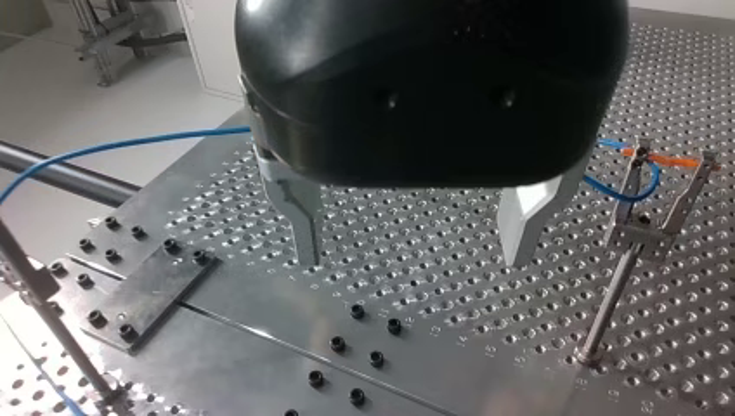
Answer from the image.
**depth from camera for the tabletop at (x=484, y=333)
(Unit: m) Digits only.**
0.373

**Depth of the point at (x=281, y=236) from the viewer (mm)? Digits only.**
451

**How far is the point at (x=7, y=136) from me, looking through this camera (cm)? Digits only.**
186.7

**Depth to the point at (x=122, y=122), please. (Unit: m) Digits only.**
1.899

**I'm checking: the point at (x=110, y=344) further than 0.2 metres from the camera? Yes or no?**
yes

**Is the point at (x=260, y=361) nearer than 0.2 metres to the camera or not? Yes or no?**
no

